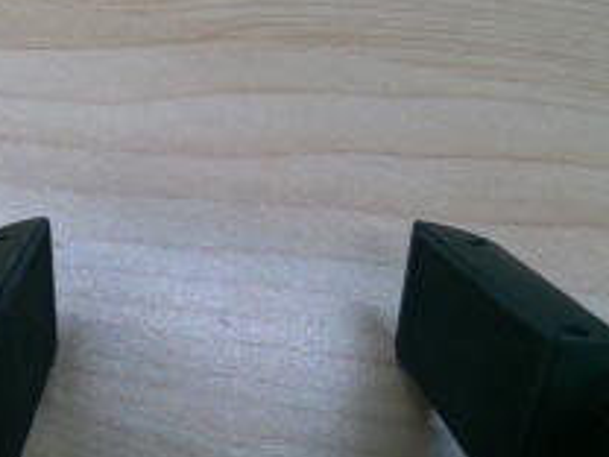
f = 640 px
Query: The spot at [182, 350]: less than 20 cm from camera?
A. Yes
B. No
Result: A
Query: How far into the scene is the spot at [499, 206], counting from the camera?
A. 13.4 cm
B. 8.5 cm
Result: A
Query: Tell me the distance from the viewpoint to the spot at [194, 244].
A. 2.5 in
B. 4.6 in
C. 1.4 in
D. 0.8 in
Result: B
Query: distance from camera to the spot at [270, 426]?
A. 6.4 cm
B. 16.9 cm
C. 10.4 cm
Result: C
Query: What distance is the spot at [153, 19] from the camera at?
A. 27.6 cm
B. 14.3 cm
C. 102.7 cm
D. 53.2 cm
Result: B
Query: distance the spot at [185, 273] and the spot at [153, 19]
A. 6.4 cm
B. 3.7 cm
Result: A
